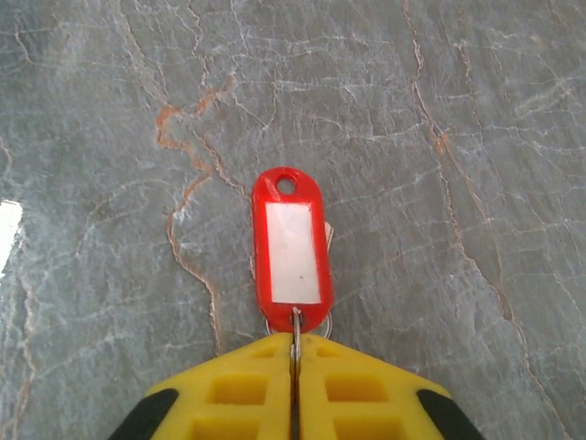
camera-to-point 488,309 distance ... 12.4 cm
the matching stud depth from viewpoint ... no matching stud in view
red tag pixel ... 293,240
